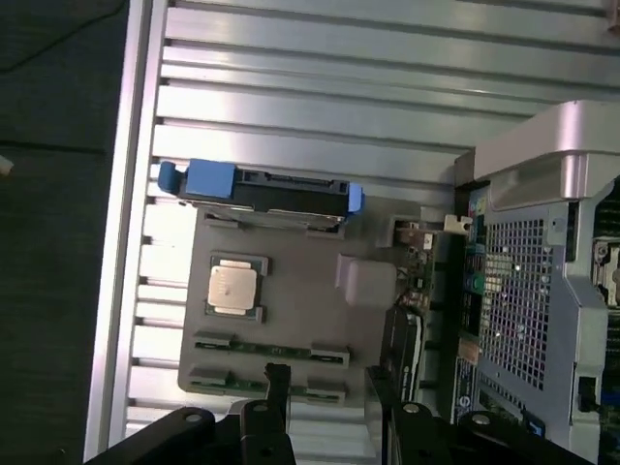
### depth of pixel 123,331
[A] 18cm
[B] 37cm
B

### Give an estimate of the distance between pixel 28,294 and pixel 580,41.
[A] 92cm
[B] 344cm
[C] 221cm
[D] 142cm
D

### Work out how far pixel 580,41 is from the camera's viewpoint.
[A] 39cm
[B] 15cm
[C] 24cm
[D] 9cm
A

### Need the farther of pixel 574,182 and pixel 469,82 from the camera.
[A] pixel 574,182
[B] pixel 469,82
B

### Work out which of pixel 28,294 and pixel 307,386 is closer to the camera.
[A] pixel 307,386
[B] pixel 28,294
A

